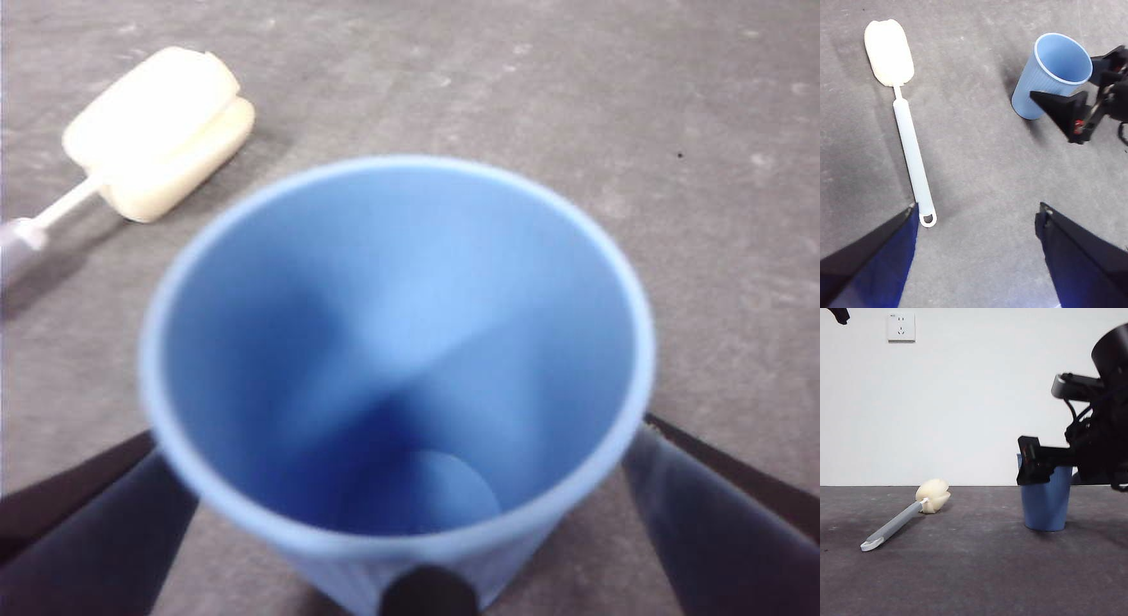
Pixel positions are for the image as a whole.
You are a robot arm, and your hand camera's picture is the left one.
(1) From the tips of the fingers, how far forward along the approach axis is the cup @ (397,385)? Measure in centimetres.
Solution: 2.6
